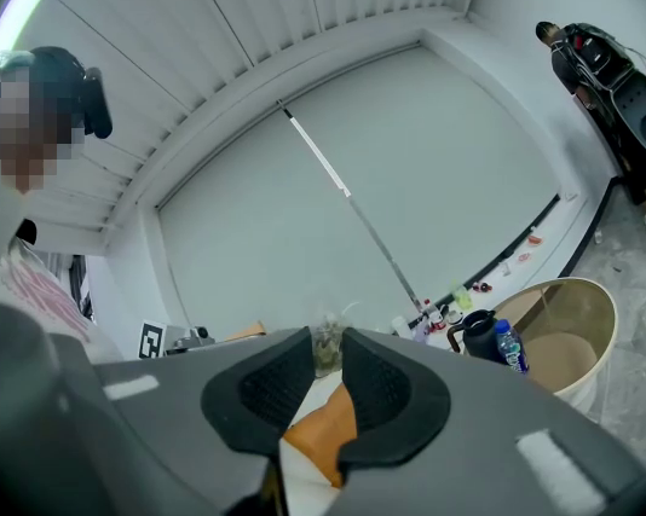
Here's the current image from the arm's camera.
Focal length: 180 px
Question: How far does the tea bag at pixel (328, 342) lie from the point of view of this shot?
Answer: Approx. 114 mm.

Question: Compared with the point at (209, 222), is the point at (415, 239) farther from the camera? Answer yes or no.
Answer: No.

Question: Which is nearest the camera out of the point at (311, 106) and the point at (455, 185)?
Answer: The point at (455, 185).

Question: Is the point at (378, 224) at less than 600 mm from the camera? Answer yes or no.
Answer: No.

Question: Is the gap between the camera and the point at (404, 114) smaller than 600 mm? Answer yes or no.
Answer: No.

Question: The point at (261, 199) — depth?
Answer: Approx. 1303 mm.

